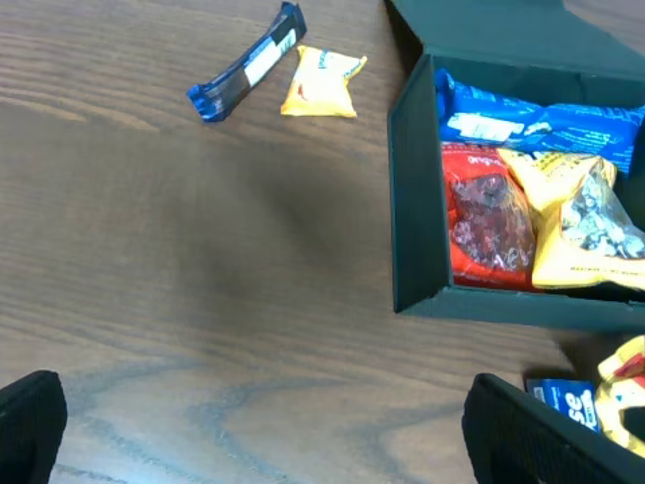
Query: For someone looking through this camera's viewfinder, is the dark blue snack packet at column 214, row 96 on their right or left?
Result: left
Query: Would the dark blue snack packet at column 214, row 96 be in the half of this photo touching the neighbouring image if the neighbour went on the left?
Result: yes
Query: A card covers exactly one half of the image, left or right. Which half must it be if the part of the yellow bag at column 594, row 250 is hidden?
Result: right
